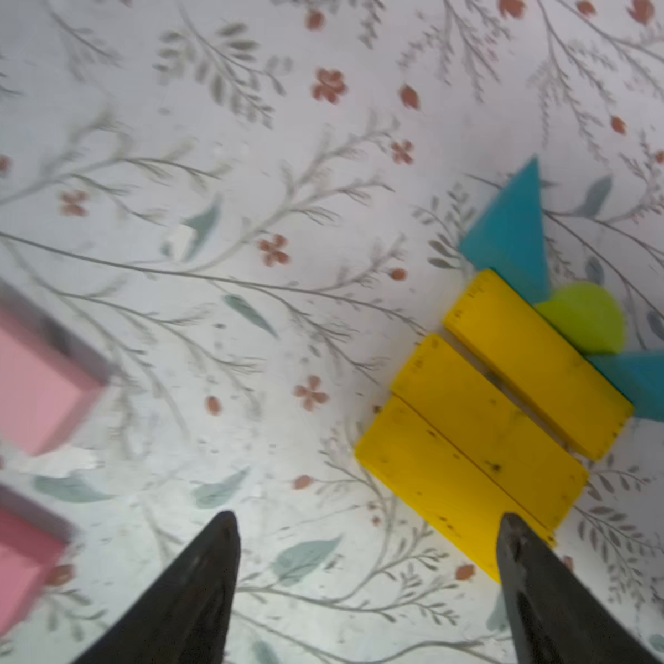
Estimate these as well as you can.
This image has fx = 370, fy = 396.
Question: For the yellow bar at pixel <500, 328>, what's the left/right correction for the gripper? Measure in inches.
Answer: 2.2 inches to the right.

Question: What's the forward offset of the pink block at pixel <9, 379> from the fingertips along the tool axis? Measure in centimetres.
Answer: ~5.4 centimetres.

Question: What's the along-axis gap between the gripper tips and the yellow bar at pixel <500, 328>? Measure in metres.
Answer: ~0.085 metres.

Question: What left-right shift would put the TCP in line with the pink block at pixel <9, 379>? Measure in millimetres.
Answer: 137 millimetres to the left.

